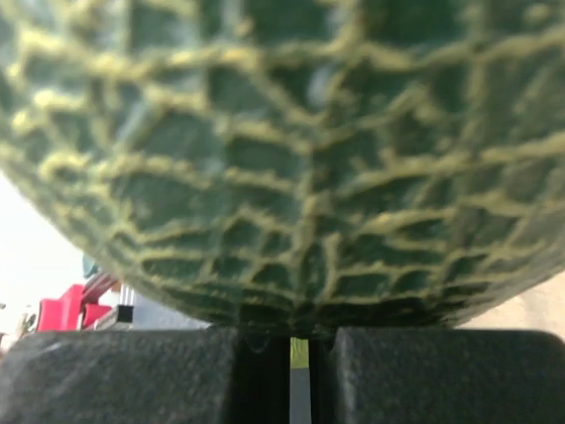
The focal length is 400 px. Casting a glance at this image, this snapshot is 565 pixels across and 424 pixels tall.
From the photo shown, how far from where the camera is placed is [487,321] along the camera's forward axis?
22.5 centimetres

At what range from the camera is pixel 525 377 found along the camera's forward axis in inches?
1.21

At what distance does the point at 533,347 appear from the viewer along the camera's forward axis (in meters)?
0.032

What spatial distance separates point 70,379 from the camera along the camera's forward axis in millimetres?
33

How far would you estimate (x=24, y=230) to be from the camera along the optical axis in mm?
2351

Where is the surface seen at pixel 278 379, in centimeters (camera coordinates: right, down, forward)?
(0.0, 2.2, 5.2)

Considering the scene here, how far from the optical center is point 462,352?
0.106 ft

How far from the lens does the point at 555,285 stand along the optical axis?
20.2 centimetres

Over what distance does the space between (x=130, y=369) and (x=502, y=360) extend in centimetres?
3.1

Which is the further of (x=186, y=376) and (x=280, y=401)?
(x=280, y=401)

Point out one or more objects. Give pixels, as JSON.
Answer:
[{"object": "thin green stem", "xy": [299, 354]}]

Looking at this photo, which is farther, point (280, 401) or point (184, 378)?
point (280, 401)

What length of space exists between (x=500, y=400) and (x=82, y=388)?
33 mm

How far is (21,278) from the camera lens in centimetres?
224.0

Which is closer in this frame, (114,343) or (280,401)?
(114,343)

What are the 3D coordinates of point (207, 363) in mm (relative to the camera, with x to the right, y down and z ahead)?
(-6, 13, 33)
